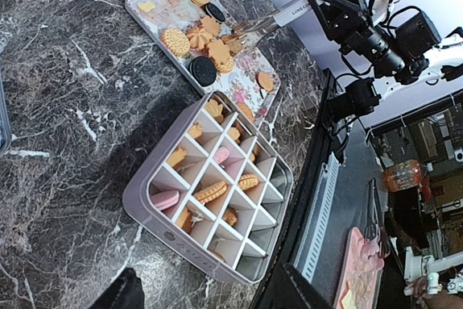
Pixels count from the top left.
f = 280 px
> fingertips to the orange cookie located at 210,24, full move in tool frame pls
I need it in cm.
Right 0.9 cm, up 7.3 cm, forward 42.9 cm.
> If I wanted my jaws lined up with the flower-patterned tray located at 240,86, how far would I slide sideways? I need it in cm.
Right 6.1 cm.
